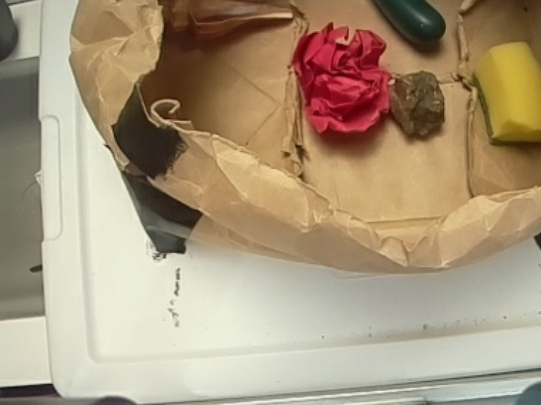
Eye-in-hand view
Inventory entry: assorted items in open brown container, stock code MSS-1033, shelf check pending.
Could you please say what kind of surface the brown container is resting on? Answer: It is resting on a smooth white surface with a raised rim and some dark marks.
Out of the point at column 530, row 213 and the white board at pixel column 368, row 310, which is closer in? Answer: the point at column 530, row 213
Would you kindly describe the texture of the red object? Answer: The red object looks crumpled, with many folds and creases.
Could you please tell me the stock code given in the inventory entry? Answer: The stock code given in the entry is MSS-1033.
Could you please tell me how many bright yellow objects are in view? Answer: Just one.
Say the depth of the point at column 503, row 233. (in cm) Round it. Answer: 16 cm
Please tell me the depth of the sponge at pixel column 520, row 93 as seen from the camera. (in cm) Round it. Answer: 26 cm
